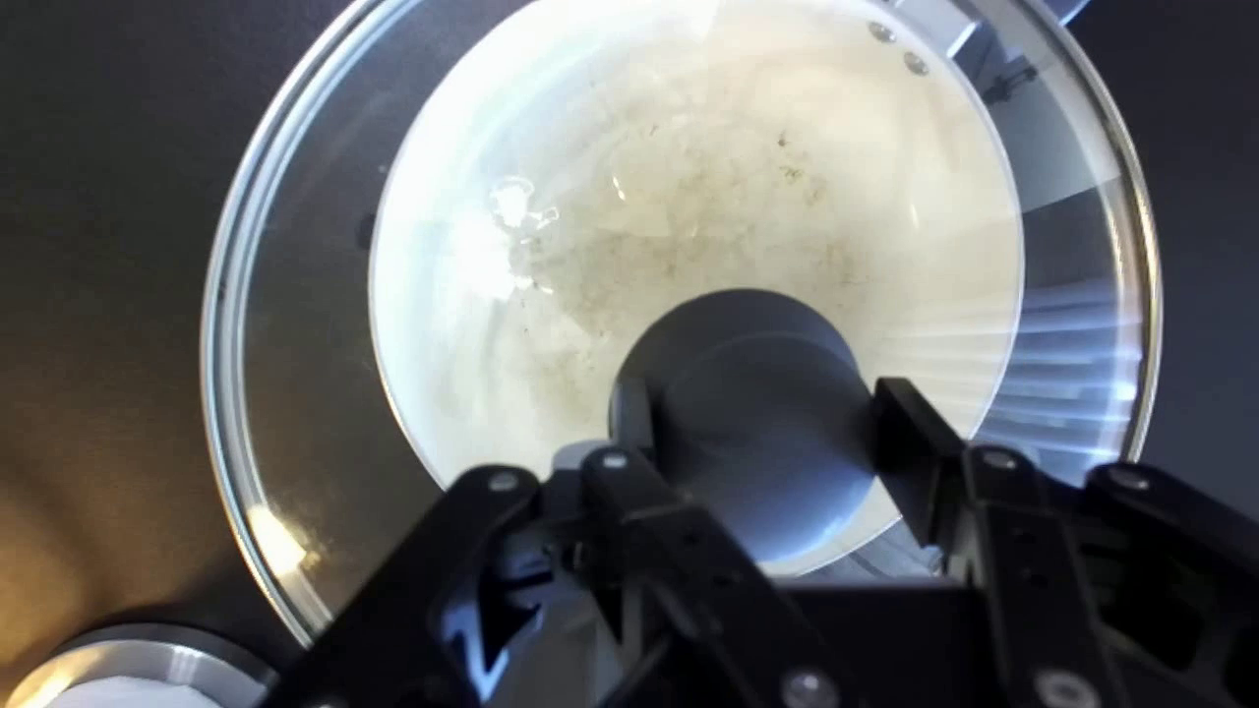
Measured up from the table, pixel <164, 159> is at 0.0 centimeters.
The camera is 35.3 centimeters above the table.
